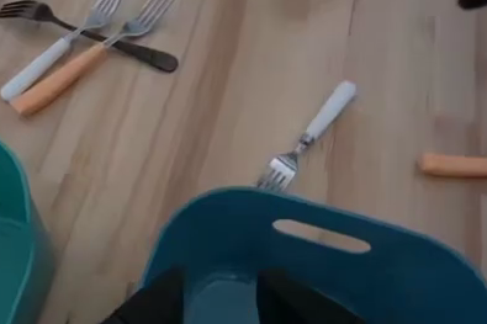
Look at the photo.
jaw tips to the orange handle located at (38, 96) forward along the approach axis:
301 mm
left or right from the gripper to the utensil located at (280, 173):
right
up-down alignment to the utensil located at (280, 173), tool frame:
down: 30 mm
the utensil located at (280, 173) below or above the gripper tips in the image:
above
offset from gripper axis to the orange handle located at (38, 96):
left: 157 mm / up: 35 mm
